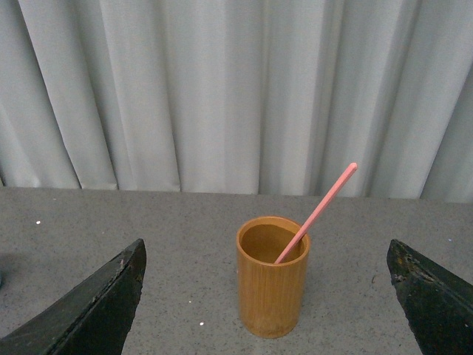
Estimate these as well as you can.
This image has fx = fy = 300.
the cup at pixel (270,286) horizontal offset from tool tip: right by 2.7cm
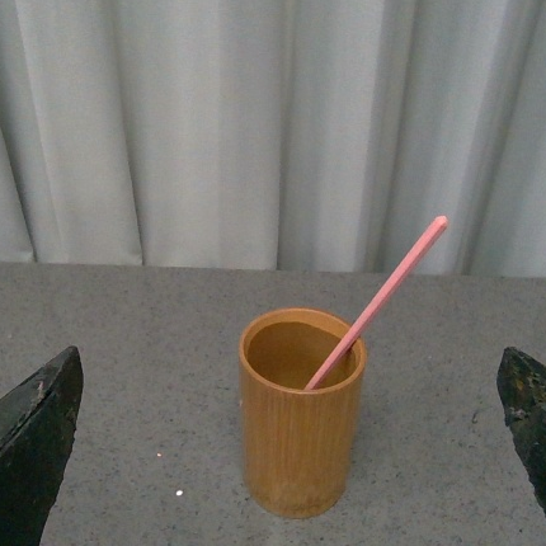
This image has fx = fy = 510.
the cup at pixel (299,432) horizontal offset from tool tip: right by 2.9cm
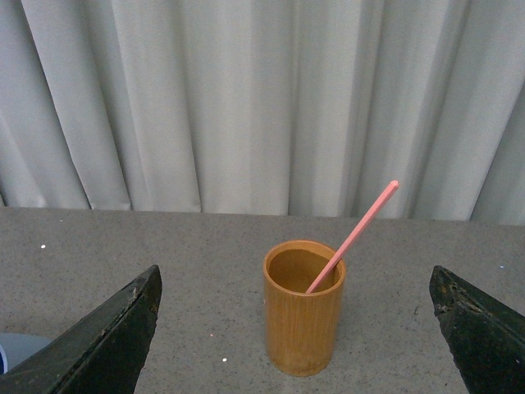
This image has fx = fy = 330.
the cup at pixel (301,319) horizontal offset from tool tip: right by 2.8cm
